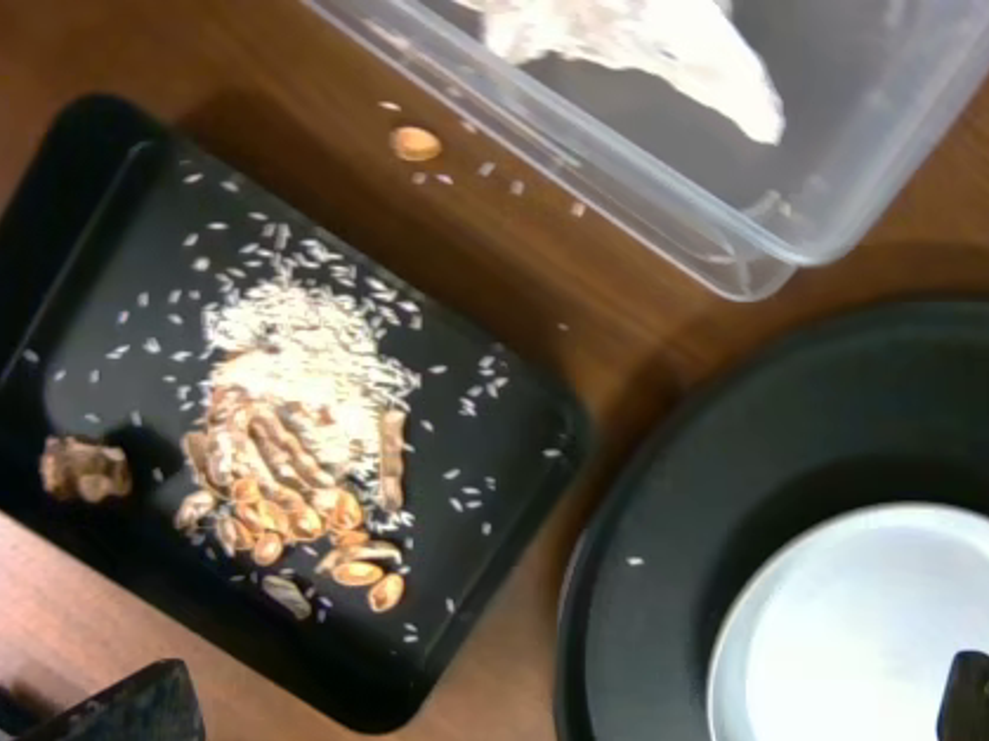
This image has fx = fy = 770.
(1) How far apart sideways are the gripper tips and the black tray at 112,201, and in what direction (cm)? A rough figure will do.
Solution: 22 cm to the left
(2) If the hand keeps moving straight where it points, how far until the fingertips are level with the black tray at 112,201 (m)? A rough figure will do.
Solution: 0.30 m
